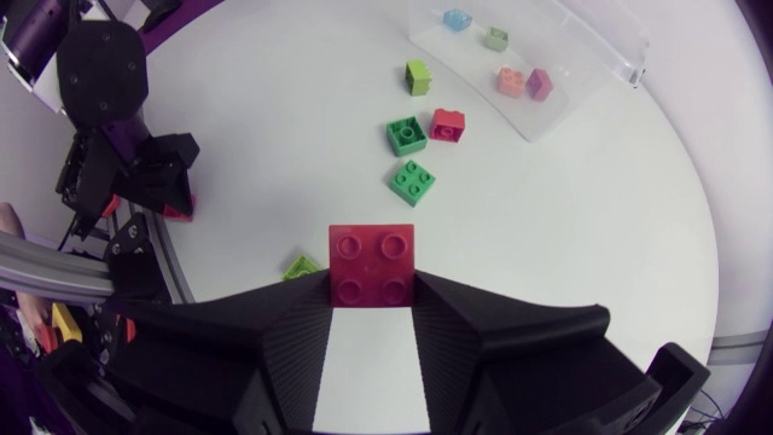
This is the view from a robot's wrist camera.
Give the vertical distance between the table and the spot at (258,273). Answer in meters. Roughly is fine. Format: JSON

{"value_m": 0.00}

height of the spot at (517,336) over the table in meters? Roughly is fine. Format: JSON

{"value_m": 0.21}

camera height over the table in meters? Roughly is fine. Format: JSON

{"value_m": 0.26}

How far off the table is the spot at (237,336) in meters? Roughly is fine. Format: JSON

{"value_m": 0.22}

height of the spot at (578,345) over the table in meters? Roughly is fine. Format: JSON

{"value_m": 0.21}

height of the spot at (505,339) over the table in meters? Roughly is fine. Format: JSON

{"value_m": 0.21}

